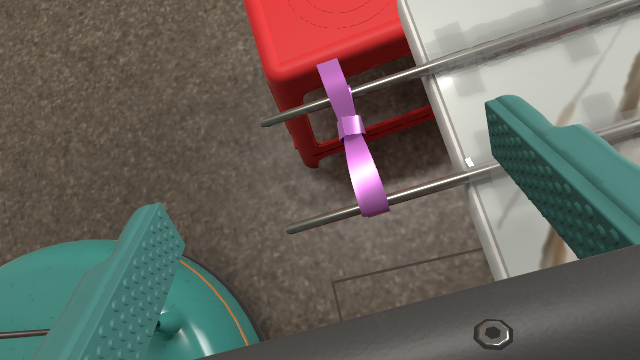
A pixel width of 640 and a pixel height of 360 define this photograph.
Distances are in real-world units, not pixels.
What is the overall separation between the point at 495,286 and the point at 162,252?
111 millimetres

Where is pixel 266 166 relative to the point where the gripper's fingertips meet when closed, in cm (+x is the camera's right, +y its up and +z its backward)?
(-9.8, 2.4, -65.9)

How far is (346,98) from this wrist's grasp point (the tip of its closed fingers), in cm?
6.6

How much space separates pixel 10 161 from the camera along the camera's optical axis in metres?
0.93

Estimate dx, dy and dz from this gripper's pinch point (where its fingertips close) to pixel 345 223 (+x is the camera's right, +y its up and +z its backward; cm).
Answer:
(4.2, -7.4, -60.6)

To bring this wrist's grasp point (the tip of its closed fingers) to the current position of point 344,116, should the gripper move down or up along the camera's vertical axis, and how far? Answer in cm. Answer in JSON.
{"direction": "up", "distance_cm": 2.8}

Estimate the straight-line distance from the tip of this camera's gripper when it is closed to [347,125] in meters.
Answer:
0.05

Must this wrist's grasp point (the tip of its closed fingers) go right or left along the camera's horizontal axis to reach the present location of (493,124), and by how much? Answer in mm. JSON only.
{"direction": "right", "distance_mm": 52}

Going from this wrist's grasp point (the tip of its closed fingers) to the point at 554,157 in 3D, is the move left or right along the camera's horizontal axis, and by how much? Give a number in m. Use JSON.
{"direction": "right", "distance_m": 0.053}

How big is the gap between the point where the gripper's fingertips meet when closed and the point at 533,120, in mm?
66

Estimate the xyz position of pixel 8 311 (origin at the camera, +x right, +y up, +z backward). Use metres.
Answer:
(-0.427, -0.180, -0.619)

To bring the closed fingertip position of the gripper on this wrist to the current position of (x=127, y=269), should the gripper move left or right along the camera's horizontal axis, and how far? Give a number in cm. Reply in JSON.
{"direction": "left", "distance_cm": 5.4}

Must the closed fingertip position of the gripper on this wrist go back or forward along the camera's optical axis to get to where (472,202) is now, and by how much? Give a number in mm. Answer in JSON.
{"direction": "forward", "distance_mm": 40}

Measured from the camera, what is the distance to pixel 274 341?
0.219 ft

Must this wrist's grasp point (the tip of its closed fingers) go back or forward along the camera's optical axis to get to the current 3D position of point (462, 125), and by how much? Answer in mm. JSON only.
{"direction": "forward", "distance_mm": 48}

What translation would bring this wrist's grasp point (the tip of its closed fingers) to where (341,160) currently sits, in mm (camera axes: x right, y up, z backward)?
(36, 33, -634)

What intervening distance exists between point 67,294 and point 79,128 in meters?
0.43

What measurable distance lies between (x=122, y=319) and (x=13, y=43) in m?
1.14

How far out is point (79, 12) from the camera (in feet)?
3.24

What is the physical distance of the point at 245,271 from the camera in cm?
77.3
